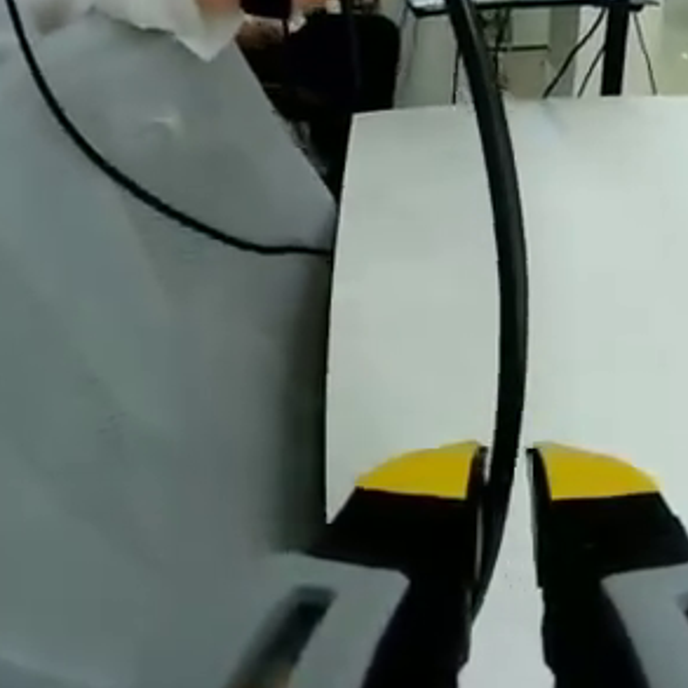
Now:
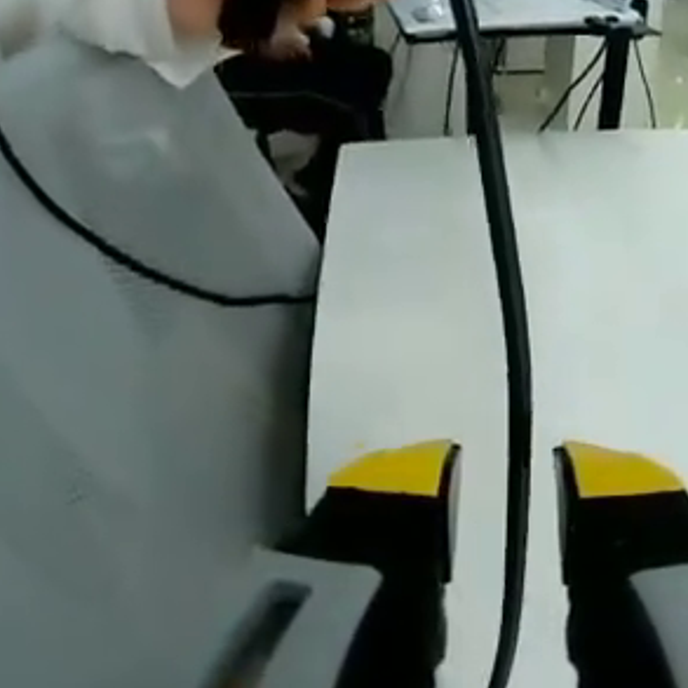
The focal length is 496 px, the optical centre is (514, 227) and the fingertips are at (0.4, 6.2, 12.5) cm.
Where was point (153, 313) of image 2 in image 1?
[185, 260]
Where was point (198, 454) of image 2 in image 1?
[226, 391]
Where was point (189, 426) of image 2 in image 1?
[218, 364]
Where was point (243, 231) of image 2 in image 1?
[265, 187]
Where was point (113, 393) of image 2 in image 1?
[150, 330]
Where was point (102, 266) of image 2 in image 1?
[140, 216]
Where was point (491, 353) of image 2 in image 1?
[495, 304]
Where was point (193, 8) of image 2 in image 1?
out of view
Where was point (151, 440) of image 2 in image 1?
[183, 375]
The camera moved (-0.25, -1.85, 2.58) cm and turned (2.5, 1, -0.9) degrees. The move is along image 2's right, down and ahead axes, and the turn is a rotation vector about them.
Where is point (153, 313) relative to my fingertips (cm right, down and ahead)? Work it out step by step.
In image 1: (185, 260)
Lens distortion: too large to triangulate
Depth by eye ≈ 20.6 cm
Right of the camera ≈ -18.8 cm
Down from the camera ≈ 4.5 cm
Offset = (right, down, depth) - fingertips = (-18.8, 4.5, 20.6) - (0.4, 6.2, 12.5) = (-19.2, -1.7, 8.1) cm
Would the fingertips close on that exact spot? no
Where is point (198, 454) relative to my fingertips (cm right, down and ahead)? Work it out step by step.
In image 1: (226, 391)
Lens distortion: too large to triangulate
Depth by eye ≈ 19.6 cm
Right of the camera ≈ -16.2 cm
Down from the camera ≈ 11.6 cm
Offset = (right, down, depth) - fingertips = (-16.2, 11.6, 19.6) - (0.4, 6.2, 12.5) = (-16.6, 5.4, 7.1) cm
Would the fingertips close on that exact spot? no
